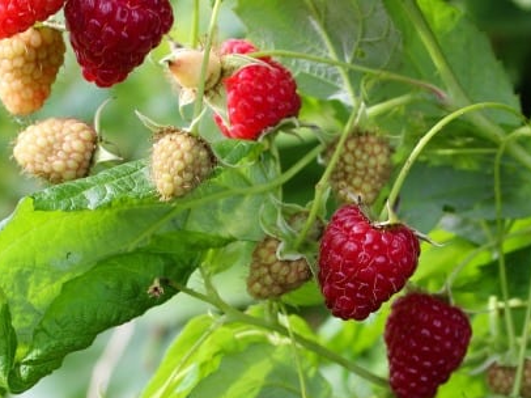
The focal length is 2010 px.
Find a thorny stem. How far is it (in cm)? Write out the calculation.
Position in the image: (285, 331)
Endpoints: (170, 282), (387, 384)
Size in pixels = √((387 − 170)² + (384 − 282)²) = 240 px
Physical size ≈ 5.4 cm
Depth = focal length × physical size ÷ size in pixels = 2010 × 5.4 ÷ 240 = 45.2 cm
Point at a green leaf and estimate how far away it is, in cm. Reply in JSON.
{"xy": [89, 265], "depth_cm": 41.6}
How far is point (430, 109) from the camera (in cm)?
44.8
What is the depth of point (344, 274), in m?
0.401
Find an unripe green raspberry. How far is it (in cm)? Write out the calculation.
Position in the image: (55, 149)
Endpoints: (12, 153), (97, 143)
Size in pixels = √((97 − 12)² + (153 − 143)²) = 86 px
Physical size ≈ 1.8 cm
Depth = focal length × physical size ÷ size in pixels = 2010 × 1.8 ÷ 86 = 42.1 cm
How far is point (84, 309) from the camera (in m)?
0.415
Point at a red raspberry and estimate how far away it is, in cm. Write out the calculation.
Position in the image: (364, 262)
Endpoints: (335, 316), (383, 225)
Size in pixels = √((383 − 335)² + (316 − 225)²) = 103 px
Physical size ≈ 2.1 cm
Depth = focal length × physical size ÷ size in pixels = 2010 × 2.1 ÷ 103 = 41.0 cm
